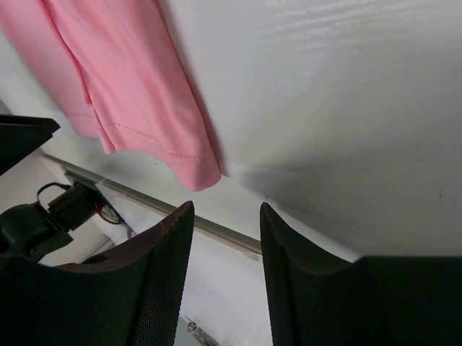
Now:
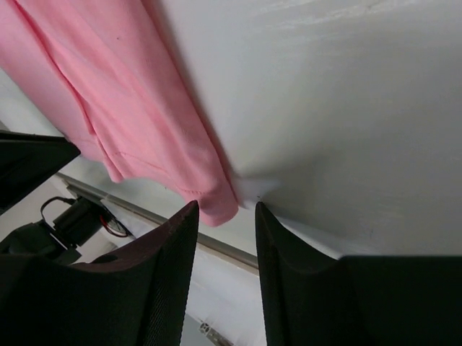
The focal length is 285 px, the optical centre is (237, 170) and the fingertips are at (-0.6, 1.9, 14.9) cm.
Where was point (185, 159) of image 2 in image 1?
[172, 120]
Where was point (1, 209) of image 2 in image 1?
out of view
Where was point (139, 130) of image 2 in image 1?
[132, 95]
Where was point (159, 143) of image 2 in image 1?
[148, 107]
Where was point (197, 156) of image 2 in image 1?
[182, 115]
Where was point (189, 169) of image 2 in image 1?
[175, 130]
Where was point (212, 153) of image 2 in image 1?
[197, 115]
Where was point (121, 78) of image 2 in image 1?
[117, 40]
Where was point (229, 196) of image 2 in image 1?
[211, 160]
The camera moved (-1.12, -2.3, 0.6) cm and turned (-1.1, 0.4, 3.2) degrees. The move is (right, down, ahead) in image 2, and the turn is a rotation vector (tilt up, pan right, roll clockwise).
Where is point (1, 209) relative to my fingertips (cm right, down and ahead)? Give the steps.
Match in image 1: out of view, so can't triangulate
Estimated depth ≈ 24.7 cm
Right of the camera ≈ -20.8 cm
Down from the camera ≈ 3.4 cm
From the fingertips = (right, down, depth) - fingertips = (-20.8, 3.4, 24.7) - (-0.6, 1.9, 14.9) = (-20.2, 1.5, 9.8) cm
Between the fingers? no
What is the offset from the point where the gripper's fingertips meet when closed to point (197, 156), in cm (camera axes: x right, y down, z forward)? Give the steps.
Match in image 1: (182, 115)
Lens distortion: small
Without the rotation = (182, 115) rotated by (1.1, -0.4, -3.2) degrees = (177, 112)
Disparity in y = 112 - 156 = -44 px
Pixels from centre = 112 - 170 = -58 px
Depth = (focal length * move down - pixels from centre * move ahead) / disparity = (285 * (-2.3) - (-58) * 0.6) / (-44) = (-655.5 - (-34.8)) / (-44) = -620.7 / (-44) = 14.1 cm
Right of the camera = (x - centre x) * depth / focal length = (197 - 237) * 14.1 / 285 = -2.0 cm
Down from the camera = (y - centre y) * depth / focal length = (156 - 170) * 14.1 / 285 = -0.7 cm
From the fingertips = (right, down, depth) - fingertips = (-2.0, -0.7, 14.1) - (-0.6, 1.9, 14.9) = (-1.4, -2.6, -0.8) cm
Between the fingers? no
